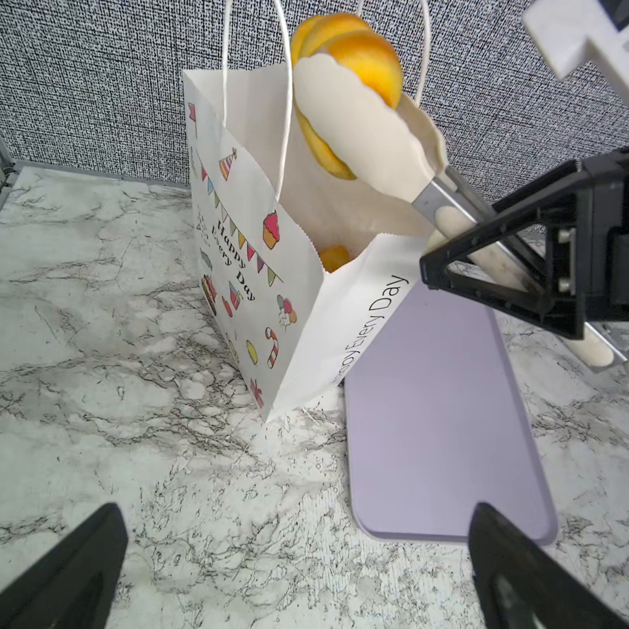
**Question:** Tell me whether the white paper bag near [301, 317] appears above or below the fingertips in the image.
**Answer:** Above

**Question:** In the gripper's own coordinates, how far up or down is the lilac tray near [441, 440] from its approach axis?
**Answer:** Down by 9.8 in

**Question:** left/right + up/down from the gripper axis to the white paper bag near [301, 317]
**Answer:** Right by 0.3 in, down by 0.9 in

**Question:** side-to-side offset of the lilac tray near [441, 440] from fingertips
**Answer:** Right by 7.8 in

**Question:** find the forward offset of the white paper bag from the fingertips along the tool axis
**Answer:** 6.6 in

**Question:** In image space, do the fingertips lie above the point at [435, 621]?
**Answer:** Yes

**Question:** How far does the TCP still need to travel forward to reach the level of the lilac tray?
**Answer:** 11.2 in

